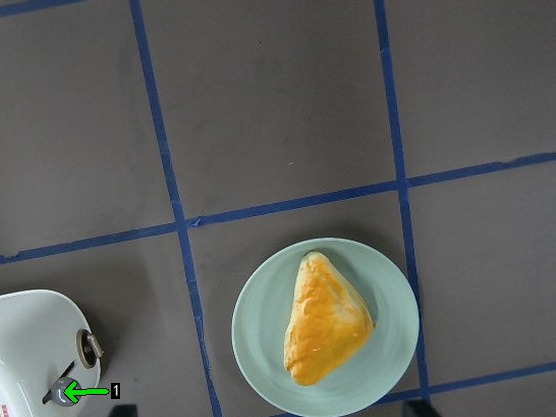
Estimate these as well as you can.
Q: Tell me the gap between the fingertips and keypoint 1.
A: approx. 10.7 inches
